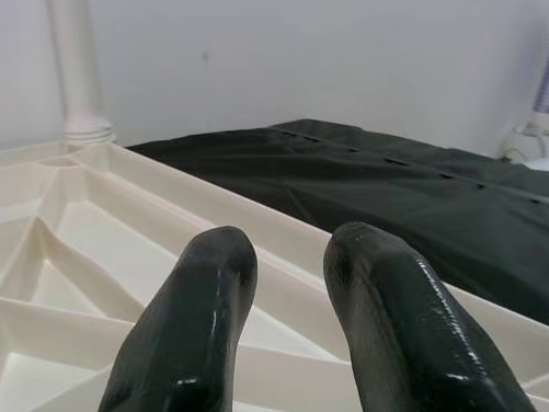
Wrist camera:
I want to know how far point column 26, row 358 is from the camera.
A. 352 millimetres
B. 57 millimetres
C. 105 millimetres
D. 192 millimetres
D.
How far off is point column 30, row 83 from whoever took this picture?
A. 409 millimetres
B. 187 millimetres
A.
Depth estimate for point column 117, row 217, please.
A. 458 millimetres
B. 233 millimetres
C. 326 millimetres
C.
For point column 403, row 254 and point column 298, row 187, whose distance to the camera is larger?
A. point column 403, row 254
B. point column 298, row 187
B.
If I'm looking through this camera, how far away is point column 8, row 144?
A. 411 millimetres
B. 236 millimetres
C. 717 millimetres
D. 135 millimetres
A.
